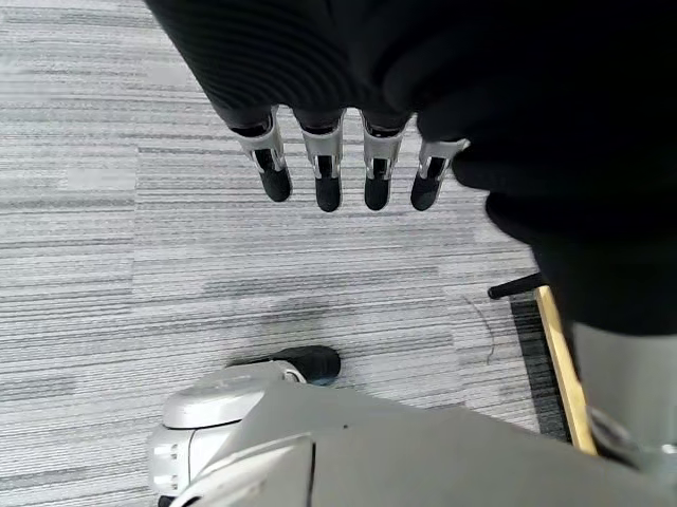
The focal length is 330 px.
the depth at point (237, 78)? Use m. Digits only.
0.08
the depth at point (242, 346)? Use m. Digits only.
0.53
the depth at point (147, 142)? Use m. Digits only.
0.58
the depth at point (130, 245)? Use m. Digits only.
0.53
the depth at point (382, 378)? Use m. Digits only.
0.56
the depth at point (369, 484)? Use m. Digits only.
0.08
